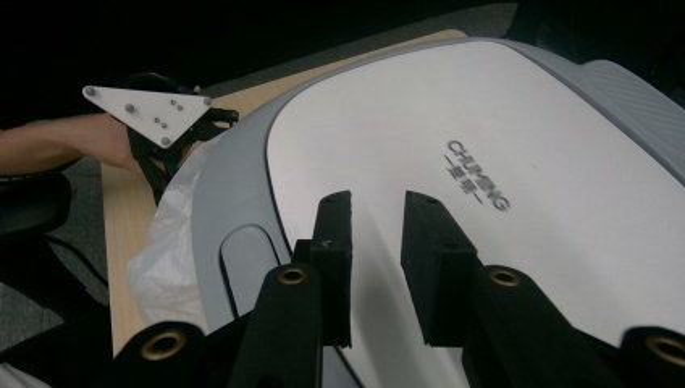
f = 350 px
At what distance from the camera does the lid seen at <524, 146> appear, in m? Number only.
0.147
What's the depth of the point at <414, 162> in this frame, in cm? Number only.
14.8
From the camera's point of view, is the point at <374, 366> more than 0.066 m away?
yes
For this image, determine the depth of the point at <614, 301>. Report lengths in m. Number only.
0.108
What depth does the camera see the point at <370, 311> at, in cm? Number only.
10.2
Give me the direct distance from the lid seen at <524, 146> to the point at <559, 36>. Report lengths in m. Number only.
1.582
